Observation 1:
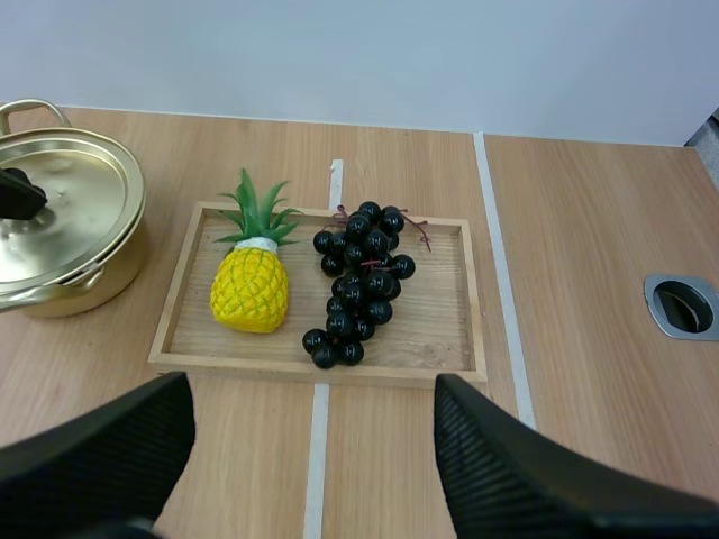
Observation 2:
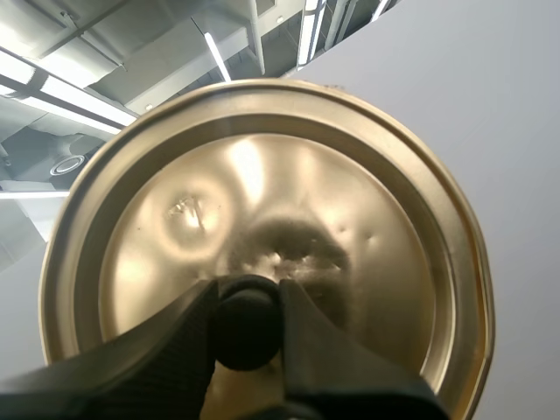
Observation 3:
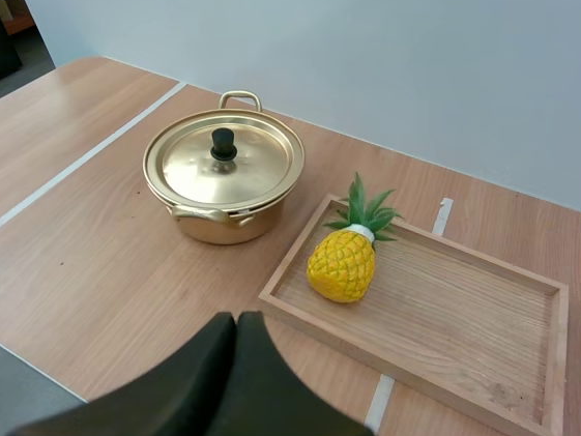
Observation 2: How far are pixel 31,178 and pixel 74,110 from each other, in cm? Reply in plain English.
Pixel 74,110 lies at a distance from pixel 31,178 of about 155.9cm.

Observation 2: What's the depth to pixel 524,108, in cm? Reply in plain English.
The distance from the camera to pixel 524,108 is 40.2cm.

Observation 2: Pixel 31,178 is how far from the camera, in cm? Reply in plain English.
From where the picture was taken, pixel 31,178 is about 319.8cm away.

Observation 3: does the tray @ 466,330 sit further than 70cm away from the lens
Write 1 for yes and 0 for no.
0

